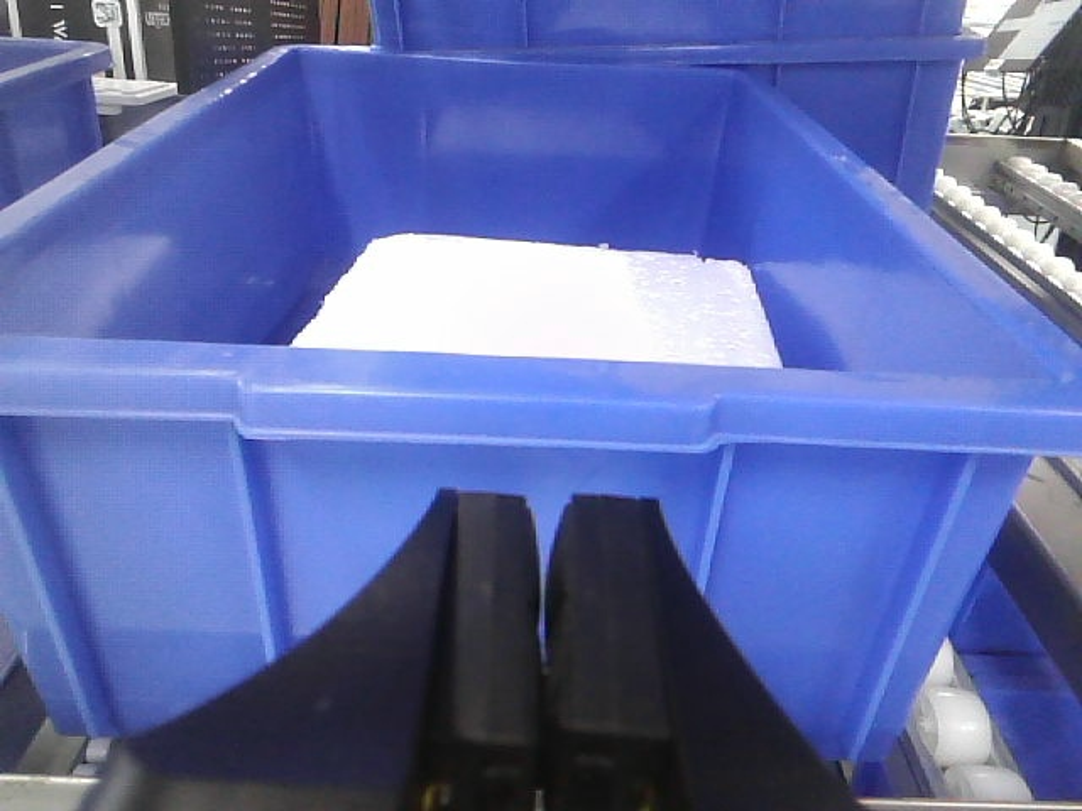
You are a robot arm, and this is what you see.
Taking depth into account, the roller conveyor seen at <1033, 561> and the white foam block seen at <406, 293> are 35.2 centimeters apart.
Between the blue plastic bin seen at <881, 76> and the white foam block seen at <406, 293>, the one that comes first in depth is the white foam block.
